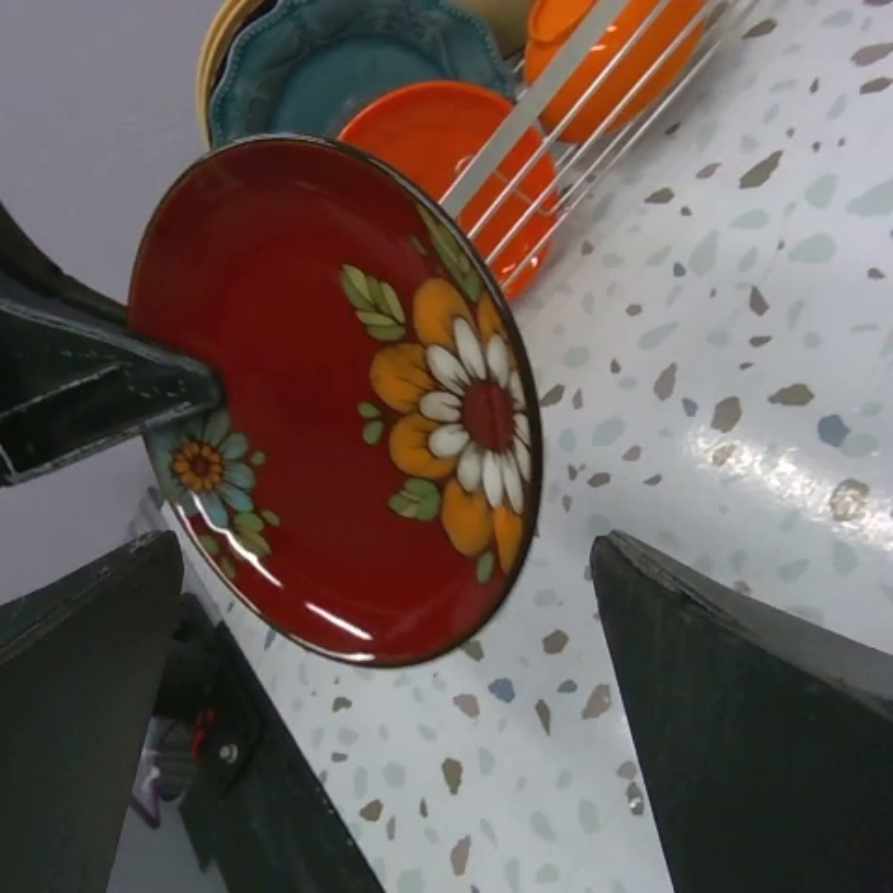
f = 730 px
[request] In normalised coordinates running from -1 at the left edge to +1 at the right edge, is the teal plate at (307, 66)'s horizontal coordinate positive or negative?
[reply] Negative
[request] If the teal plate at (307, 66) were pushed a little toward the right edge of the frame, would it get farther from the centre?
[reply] No
